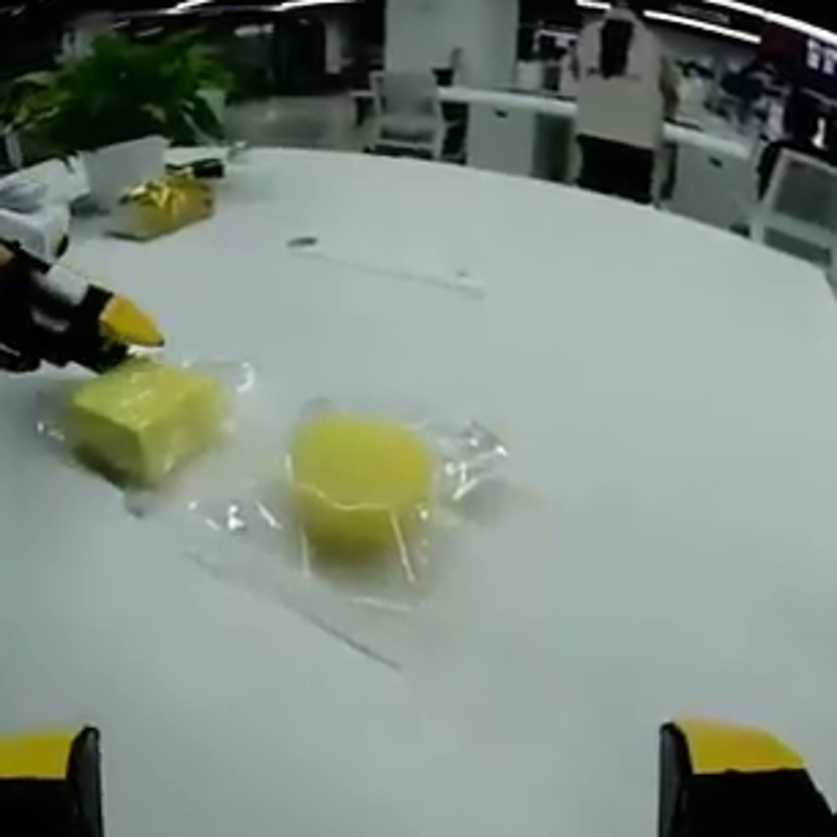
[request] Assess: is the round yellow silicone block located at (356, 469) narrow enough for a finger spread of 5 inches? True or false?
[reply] True.
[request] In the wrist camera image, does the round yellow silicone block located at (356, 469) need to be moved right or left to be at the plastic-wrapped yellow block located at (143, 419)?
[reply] Left.
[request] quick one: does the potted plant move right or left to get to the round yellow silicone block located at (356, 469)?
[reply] Right.
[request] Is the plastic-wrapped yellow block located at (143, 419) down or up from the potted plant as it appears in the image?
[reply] Down.
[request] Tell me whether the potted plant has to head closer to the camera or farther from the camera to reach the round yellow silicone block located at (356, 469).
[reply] Closer.
